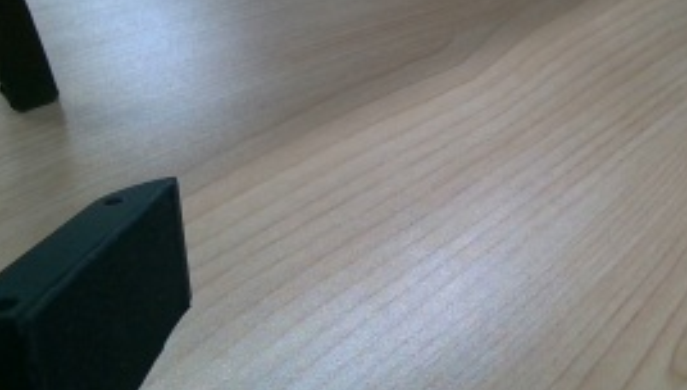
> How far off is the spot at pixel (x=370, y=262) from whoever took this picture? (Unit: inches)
Approximately 6.1 in.
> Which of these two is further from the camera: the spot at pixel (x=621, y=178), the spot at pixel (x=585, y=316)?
The spot at pixel (x=621, y=178).
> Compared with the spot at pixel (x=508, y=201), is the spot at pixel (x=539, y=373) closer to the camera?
Yes.
